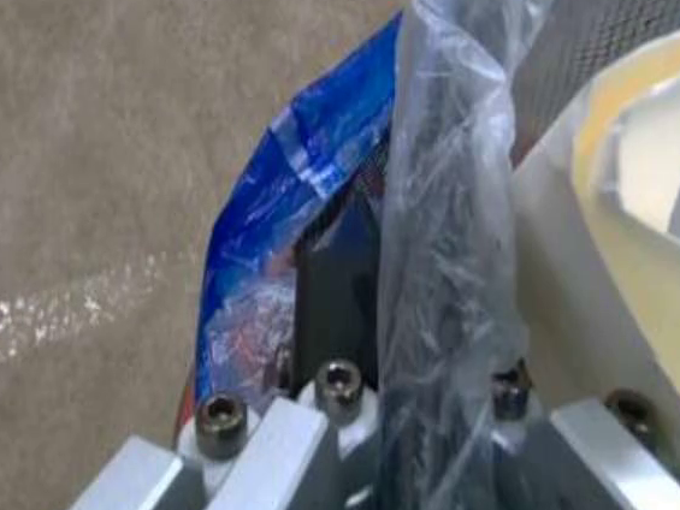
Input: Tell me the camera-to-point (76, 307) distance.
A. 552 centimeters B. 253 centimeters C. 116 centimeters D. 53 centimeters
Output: D
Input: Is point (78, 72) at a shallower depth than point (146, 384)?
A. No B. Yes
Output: A
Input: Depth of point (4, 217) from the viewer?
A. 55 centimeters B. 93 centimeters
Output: A
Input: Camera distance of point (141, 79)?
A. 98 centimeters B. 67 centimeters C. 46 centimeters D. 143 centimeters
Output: B
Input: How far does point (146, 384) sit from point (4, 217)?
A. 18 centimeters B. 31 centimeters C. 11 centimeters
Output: A
